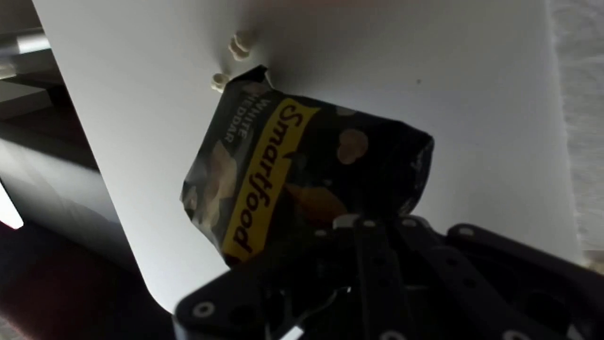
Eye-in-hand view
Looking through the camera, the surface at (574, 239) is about 203 millimetres away.
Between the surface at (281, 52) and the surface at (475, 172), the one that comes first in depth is the surface at (475, 172).
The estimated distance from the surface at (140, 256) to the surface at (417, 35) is 531 millimetres.
